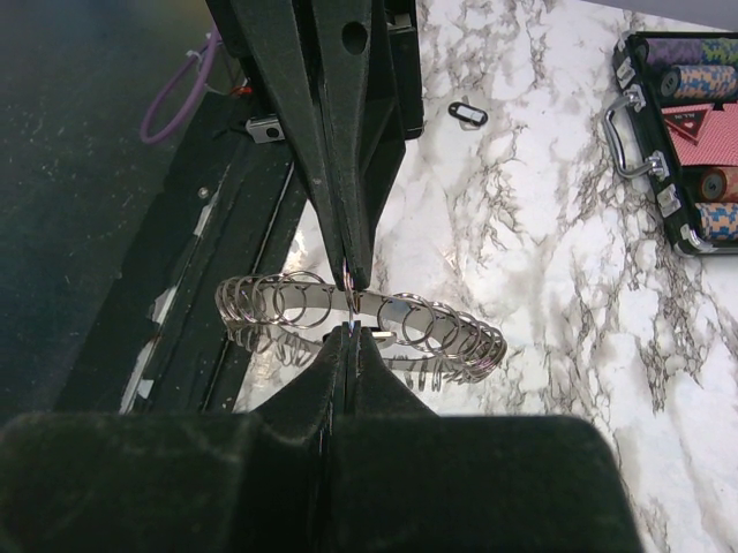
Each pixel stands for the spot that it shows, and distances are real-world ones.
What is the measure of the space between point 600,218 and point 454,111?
207 mm

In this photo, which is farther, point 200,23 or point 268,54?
point 200,23

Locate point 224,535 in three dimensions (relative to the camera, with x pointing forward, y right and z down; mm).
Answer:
(33, -11, 19)

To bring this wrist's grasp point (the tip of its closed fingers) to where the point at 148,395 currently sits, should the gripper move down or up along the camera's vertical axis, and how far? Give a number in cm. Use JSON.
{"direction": "down", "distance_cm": 8.5}

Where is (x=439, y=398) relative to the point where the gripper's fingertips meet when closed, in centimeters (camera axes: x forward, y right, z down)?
(26.5, 6.8, 8.9)

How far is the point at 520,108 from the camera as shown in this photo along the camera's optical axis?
0.547m

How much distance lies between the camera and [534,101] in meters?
0.552

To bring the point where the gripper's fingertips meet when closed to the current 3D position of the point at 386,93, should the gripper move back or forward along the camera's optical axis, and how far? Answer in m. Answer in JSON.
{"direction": "forward", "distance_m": 0.029}

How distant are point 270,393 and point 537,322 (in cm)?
26.5

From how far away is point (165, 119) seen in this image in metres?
0.516

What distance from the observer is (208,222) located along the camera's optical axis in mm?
470

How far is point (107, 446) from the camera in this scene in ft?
0.108

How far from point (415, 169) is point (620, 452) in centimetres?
34.4

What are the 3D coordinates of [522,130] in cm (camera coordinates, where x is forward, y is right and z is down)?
(53.4, 17.9, -17.6)

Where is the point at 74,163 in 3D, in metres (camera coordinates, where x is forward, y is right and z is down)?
(0.490, -0.326, -0.127)

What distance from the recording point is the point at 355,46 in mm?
145

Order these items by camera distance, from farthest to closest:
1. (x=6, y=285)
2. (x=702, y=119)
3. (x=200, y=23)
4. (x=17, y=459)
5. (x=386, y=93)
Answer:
(x=200, y=23), (x=702, y=119), (x=6, y=285), (x=386, y=93), (x=17, y=459)

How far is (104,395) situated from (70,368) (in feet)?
0.141

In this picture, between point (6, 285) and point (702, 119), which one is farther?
point (702, 119)

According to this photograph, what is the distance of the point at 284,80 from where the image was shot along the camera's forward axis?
147 millimetres

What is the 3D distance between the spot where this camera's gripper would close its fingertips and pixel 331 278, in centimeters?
30.8

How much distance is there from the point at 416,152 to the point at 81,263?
37.1 cm

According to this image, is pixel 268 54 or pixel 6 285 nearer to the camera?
pixel 268 54

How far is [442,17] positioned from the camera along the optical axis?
0.602 metres

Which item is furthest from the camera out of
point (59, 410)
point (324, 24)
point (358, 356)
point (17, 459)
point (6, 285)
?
point (6, 285)

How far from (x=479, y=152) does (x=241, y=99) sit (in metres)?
0.285

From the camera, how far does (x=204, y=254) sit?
0.456 m
